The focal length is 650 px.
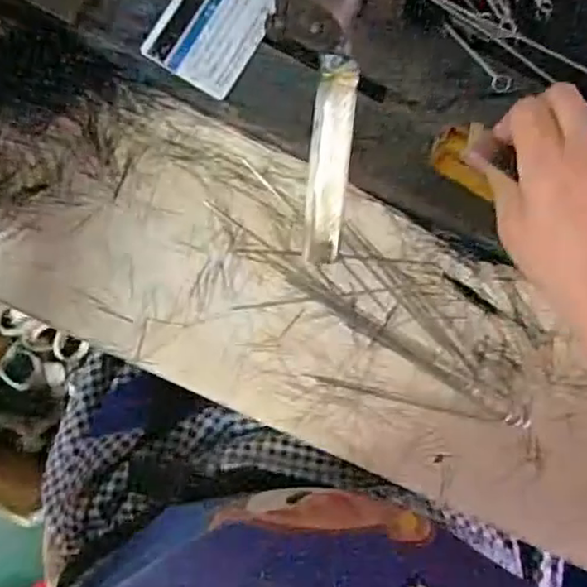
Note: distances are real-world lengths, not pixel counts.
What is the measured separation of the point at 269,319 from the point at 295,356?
0.029m

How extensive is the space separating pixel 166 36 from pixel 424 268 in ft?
0.696

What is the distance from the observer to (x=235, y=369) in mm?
414

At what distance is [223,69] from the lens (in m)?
0.376

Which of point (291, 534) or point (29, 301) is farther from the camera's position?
point (29, 301)

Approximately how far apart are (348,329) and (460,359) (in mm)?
78

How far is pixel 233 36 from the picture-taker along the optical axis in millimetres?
378

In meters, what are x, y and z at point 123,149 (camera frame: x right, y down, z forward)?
(-0.106, -0.091, 0.415)

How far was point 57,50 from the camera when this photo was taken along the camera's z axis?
39.9 centimetres

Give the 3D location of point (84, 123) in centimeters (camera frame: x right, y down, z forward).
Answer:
(-12.9, -10.6, 41.1)

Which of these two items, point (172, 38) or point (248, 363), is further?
point (248, 363)

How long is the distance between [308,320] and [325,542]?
15.9 cm

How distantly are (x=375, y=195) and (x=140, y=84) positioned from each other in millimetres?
163

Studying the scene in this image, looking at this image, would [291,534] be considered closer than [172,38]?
Yes

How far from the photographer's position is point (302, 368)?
420 mm

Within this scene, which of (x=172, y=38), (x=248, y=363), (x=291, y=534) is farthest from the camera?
(x=248, y=363)

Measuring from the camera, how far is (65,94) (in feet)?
1.336

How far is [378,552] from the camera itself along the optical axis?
291mm

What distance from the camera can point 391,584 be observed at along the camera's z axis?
273 millimetres

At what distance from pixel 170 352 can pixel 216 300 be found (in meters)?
0.043

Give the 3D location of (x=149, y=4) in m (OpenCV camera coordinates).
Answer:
(-0.083, -0.168, 0.380)

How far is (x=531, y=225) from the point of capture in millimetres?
335

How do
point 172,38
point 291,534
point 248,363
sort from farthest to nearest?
point 248,363 > point 172,38 > point 291,534
